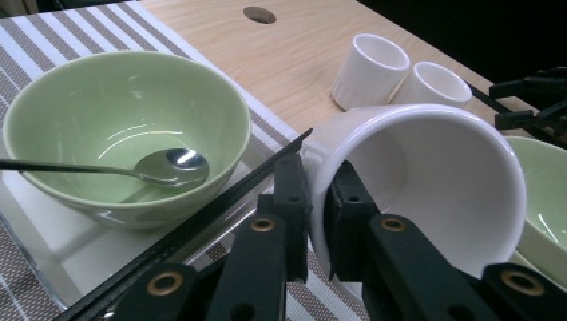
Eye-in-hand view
### Looking at this photo, what's the depth of the spoon located at x=166, y=166? Give it in mm.
194

### Estimate how far from the lens point x=260, y=134 is. Give it in mm.
272

### I'd like to know how much farther the green bowl located at x=126, y=127 is than the cup located at x=429, y=181 from where the camera is. Give it in mm.
72

### Give me the range from the camera to point x=302, y=222. Give it in mm.
78

### Which is farther out, point x=512, y=83 or point x=90, y=47?
point x=512, y=83

